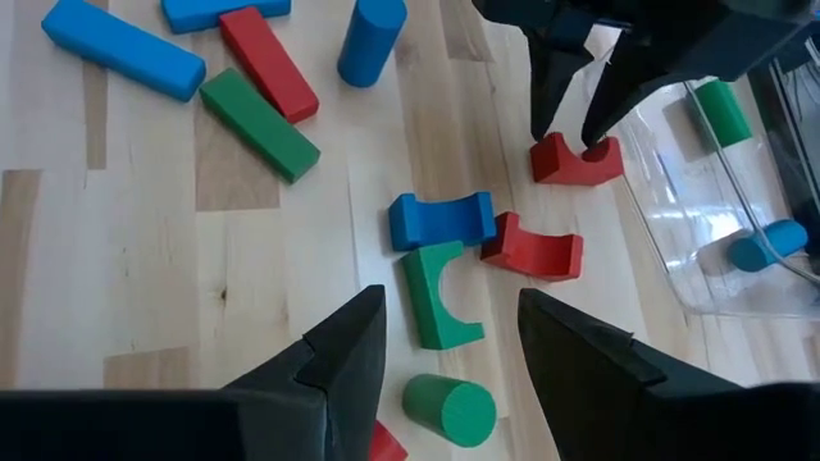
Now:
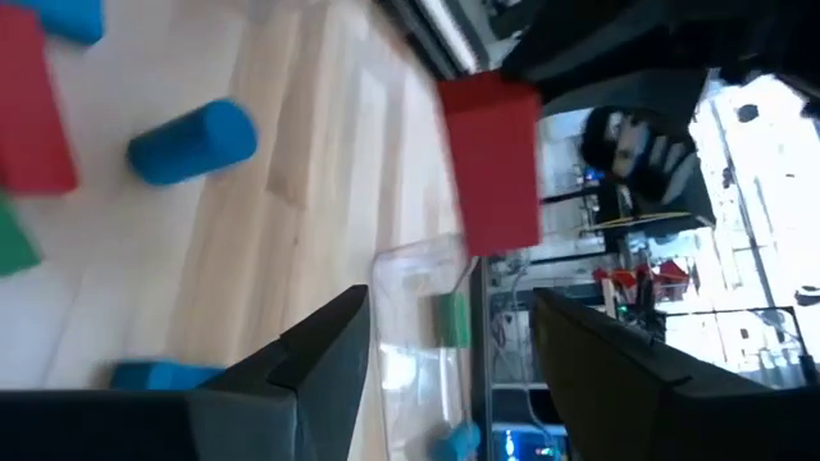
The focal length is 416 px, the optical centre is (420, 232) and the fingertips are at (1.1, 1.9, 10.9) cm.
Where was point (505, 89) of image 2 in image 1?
out of view
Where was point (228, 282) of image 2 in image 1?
[445, 140]
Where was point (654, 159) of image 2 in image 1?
out of view
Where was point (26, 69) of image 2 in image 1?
[264, 44]
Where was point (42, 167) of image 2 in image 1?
[295, 98]
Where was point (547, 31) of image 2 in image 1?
out of view
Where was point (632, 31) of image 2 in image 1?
out of view
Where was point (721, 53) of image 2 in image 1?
out of view
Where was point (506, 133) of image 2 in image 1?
out of view
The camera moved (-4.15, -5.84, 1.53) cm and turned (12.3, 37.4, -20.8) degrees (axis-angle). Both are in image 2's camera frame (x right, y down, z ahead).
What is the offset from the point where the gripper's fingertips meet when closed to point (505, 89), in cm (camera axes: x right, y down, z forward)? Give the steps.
Match in image 1: out of view, so can't triangulate
Depth by eye ~ 13.2 cm
Right of the camera = (x - centre x) * depth / focal length = (505 - 420) * 13.2 / 416 = 2.7 cm
Down from the camera = (y - centre y) * depth / focal length = (89 - 232) * 13.2 / 416 = -4.5 cm
From the fingertips = (right, down, depth) - fingertips = (2.7, -4.5, 13.2) - (1.1, 1.9, 10.9) = (1.6, -6.4, 2.3) cm
Between the fingers? no
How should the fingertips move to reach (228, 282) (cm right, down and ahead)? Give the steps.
Match in image 1: (445, 140)
Lens distortion: small
With the camera's turn undone = (445, 140) rotated by (-12.3, -37.4, 20.8) degrees = (171, 186)
Parallax in y = 186 - 282 = -96 px
Pixels from centre = 186 - 232 = -46 px
Depth = (focal length * move down - pixels from centre * move ahead) / parallax = (416 * (-5.84) - (-46) * 1.53) / (-96) = (-2429.44 - (-70.38)) / (-96) = -2359.06 / (-96) = 24.6 cm
Right of the camera ~ -11.5 cm
Down from the camera ~ 3.0 cm
From the fingertips = (right, down, depth) - fingertips = (-11.5, 3.0, 24.6) - (1.1, 1.9, 10.9) = (-12.6, 1.1, 13.7) cm
Between the fingers? no
